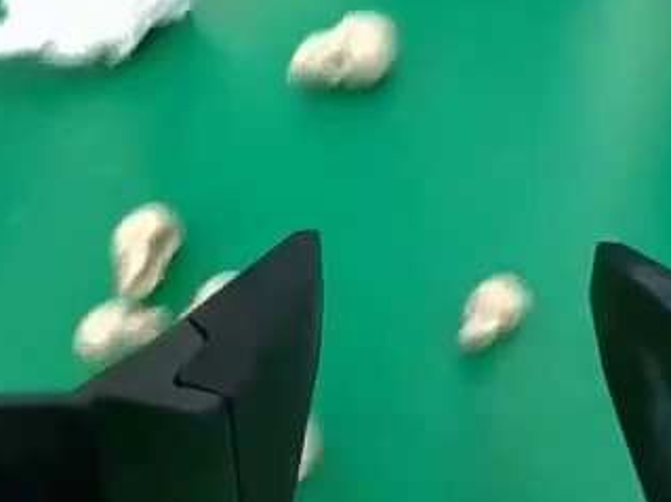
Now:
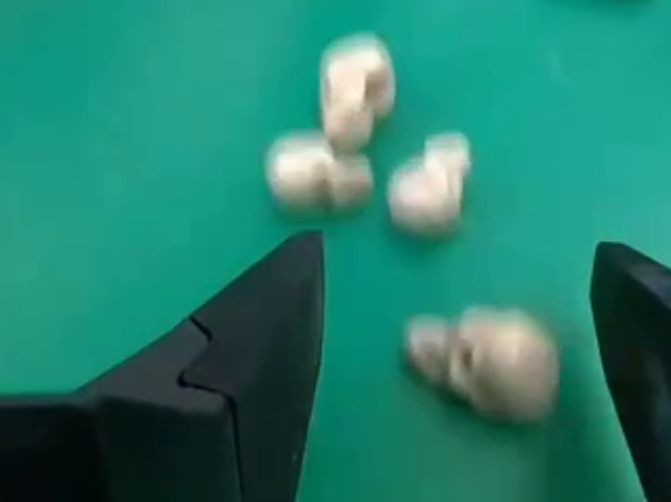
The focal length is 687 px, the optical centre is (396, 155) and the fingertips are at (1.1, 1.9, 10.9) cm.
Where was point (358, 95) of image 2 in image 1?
[143, 254]
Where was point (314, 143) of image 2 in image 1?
[112, 307]
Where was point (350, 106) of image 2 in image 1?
[137, 264]
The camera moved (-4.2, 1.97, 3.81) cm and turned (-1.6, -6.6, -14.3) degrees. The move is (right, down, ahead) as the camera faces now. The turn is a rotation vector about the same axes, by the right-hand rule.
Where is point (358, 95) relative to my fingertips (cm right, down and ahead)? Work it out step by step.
Same point in image 1: (143, 254)
Lens distortion: small
Without the rotation = (143, 254) rotated by (1.6, 6.6, 14.3) degrees = (216, 178)
Parallax in x = 216 − 358 = -142 px
Pixels from centre = 216 − 396 = -180 px
Depth = (focal length × move right − pixels from centre × move ahead) ÷ parallax = (687 × (-4.2) − (-180) × 3.81) ÷ (-142) = (-2885.4 − (-685.8)) ÷ (-142) = -2199.6 ÷ (-142) = 15.5 cm
Right of the camera = (x − centre x) × depth ÷ focal length = (358 − 396) × 15.5 ÷ 687 = -0.9 cm
Down from the camera = (y − centre y) × depth ÷ focal length = (95 − 155) × 15.5 ÷ 687 = -1.4 cm
Offset = (right, down, depth) − fingertips = (-0.9, -1.4, 15.5) − (1.1, 1.9, 10.9) = (-2.0, -3.3, 4.6) cm
Is that point where the fingertips would close? no
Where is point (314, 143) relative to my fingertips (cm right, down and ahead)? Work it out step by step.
Same point in image 1: (112, 307)
Lens distortion: small
Without the rotation = (112, 307) rotated by (1.6, 6.6, 14.3) degrees = (176, 220)
Parallax in x = 176 − 314 = -138 px
Pixels from centre = 176 − 396 = -220 px
Depth = (focal length × move right − pixels from centre × move ahead) ÷ parallax = (687 × (-4.2) − (-220) × 3.81) ÷ (-138) = (-2885.4 − (-838.2)) ÷ (-138) = -2047.2 ÷ (-138) = 14.8 cm
Right of the camera = (x − centre x) × depth ÷ focal length = (314 − 396) × 14.8 ÷ 687 = -1.8 cm
Down from the camera = (y − centre y) × depth ÷ focal length = (143 − 155) × 14.8 ÷ 687 = -0.3 cm
Offset = (right, down, depth) − fingertips = (-1.8, -0.3, 14.8) − (1.1, 1.9, 10.9) = (-2.9, -2.2, 3.9) cm
Is that point where the fingertips would close? no
